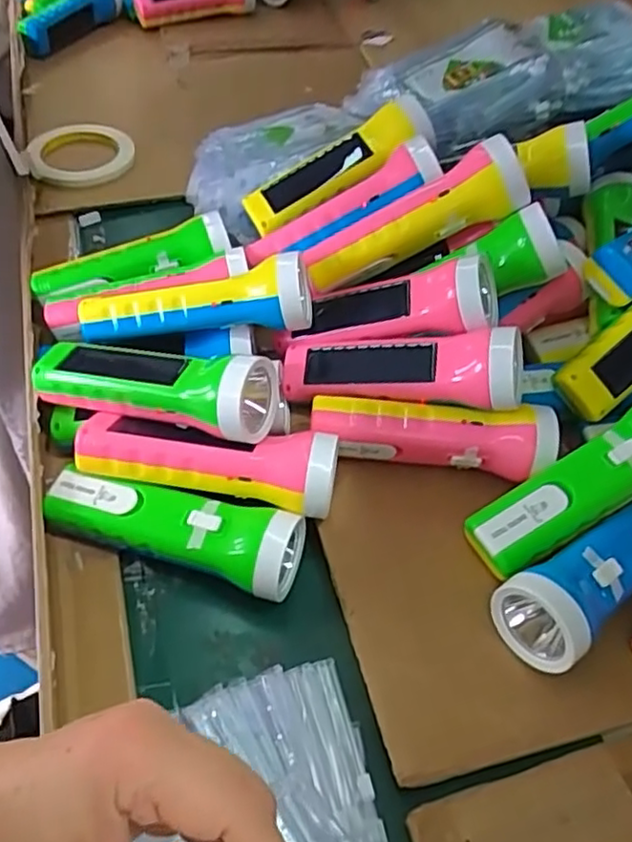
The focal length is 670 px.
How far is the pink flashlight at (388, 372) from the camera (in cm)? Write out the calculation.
Endpoints: (282, 368), (523, 368)
Real size ≈ 16.2 cm
Size in pixels = 523 − 282 = 241 px
Distance = focal length × real size ÷ size in pixels = 670 × 16.2 ÷ 241 = 45.0 cm
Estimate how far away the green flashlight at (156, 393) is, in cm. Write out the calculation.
Endpoints: (32, 383), (282, 402)
Real size ≈ 16.0 cm
Size in pixels = √((282 − 32)² + (402 − 383)²) = 251 px
Distance = focal length × real size ÷ size in pixels = 670 × 16.0 ÷ 251 = 42.7 cm
